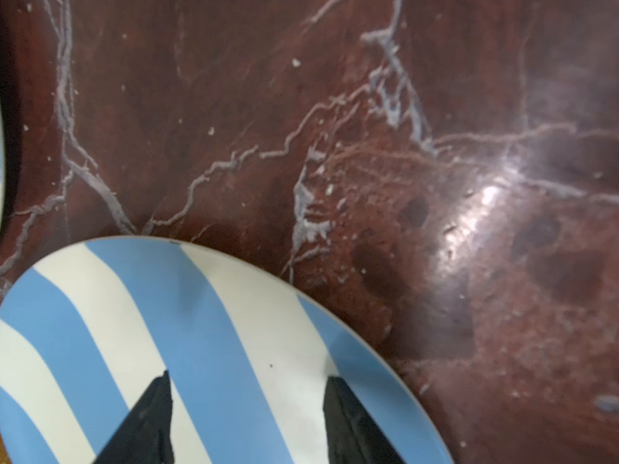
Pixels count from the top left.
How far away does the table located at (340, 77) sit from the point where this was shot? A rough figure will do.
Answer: 0.09 m.
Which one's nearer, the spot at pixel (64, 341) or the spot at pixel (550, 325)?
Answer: The spot at pixel (550, 325).
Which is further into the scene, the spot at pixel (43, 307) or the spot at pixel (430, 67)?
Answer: The spot at pixel (43, 307).
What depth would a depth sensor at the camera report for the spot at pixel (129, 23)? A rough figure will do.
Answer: 0.09 m.
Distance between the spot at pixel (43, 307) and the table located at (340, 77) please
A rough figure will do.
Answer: 0.14 m.
